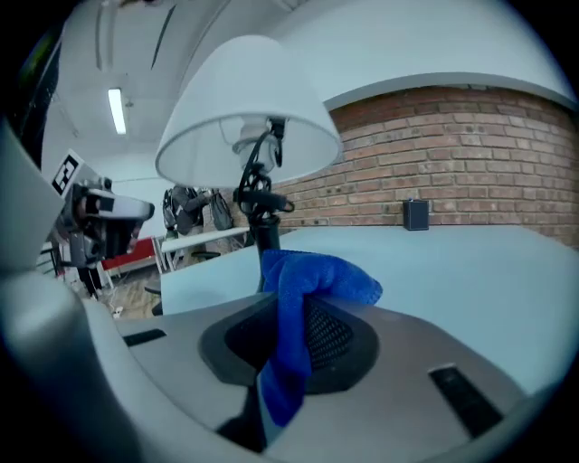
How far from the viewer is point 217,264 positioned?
405 millimetres

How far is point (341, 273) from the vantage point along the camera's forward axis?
0.097 meters

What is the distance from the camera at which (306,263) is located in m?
0.096

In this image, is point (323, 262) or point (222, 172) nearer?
point (323, 262)

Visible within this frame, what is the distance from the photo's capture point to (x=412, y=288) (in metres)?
0.164

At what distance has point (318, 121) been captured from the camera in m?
0.090

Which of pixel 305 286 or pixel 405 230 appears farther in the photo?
pixel 405 230

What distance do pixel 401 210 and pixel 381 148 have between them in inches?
12.61

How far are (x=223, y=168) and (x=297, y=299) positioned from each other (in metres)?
0.214

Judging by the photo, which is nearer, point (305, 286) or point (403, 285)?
point (305, 286)

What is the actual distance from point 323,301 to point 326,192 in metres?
0.784

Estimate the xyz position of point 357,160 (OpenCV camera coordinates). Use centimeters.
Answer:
(35.0, -35.0, 64.4)

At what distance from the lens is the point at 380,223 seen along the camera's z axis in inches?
24.88

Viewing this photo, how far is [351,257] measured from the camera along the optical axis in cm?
33.5

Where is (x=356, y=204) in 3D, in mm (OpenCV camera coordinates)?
(352, -117, 694)

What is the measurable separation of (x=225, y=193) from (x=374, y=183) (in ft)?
5.374

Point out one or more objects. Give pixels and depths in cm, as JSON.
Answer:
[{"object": "black stem", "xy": [263, 231], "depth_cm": 16.9}, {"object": "blue cloth", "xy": [308, 290], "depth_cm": 9.1}]

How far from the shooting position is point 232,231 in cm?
127.1
